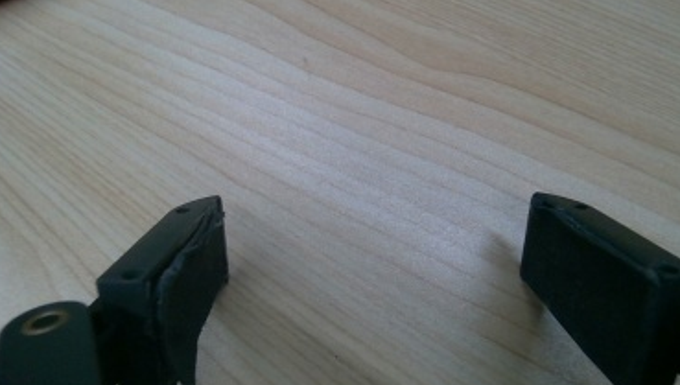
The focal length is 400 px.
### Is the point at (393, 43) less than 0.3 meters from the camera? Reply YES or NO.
YES

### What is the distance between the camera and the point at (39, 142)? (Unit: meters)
0.123 meters

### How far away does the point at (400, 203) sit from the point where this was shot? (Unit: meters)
0.112 meters

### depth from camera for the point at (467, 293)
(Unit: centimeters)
10.2 centimeters

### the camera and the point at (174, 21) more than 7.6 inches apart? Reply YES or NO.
NO

